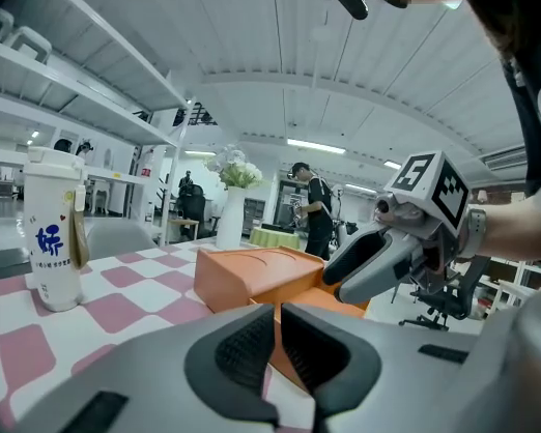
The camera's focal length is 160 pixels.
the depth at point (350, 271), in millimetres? About 197 millimetres.
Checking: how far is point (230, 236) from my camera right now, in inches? About 22.5 inches.
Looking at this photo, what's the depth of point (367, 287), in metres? About 0.126 metres.
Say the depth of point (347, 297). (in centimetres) About 13.1 centimetres.
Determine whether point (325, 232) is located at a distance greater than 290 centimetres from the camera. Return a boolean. False
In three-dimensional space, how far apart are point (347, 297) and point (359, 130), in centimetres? About 354.8 centimetres.
